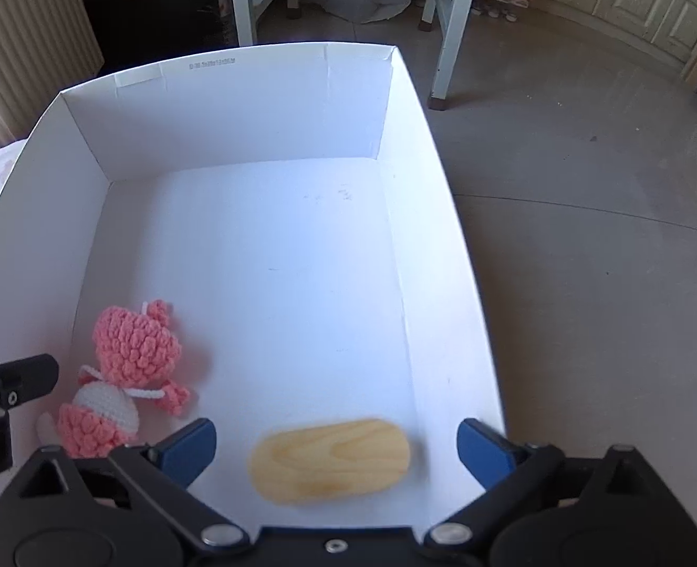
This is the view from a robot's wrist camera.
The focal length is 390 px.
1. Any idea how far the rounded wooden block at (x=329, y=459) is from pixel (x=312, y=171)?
About 218 mm.
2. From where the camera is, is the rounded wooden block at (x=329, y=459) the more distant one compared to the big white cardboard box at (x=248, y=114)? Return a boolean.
False
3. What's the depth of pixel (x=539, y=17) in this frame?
About 868 mm.
